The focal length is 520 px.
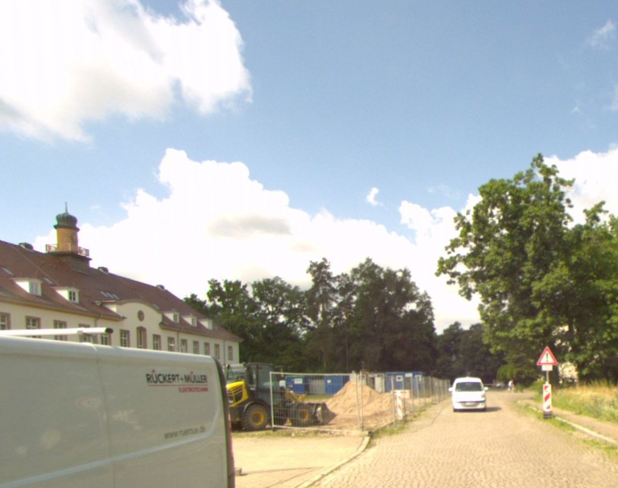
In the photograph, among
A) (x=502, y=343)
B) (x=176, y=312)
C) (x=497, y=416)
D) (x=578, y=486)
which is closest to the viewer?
(x=578, y=486)

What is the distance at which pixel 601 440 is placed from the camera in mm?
11913

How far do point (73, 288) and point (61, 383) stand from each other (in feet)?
202

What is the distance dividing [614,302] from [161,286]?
221 ft

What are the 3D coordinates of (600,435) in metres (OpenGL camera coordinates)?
(8.23, -5.18, -12.88)

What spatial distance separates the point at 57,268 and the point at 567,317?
177ft

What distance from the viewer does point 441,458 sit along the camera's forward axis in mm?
10548

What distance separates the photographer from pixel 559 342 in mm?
35326

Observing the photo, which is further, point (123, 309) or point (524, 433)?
point (123, 309)

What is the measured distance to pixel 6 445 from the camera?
2.91 metres

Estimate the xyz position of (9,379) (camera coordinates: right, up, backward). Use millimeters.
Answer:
(-1392, -701, -3073)

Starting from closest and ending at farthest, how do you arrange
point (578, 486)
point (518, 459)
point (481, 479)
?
point (578, 486), point (481, 479), point (518, 459)

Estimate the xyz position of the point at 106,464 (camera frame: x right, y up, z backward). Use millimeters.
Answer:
(-1164, -1319, -3430)

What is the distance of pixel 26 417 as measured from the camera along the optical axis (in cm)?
307

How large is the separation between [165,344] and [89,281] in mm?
10090

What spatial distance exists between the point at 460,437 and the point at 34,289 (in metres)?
50.6

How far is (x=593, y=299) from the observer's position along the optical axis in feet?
130

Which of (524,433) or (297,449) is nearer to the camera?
(297,449)

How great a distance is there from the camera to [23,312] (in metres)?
54.1

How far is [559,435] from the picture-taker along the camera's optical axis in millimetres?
14416

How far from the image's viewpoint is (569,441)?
41.9 feet

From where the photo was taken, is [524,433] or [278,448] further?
[524,433]

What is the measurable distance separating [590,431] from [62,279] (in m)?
60.7
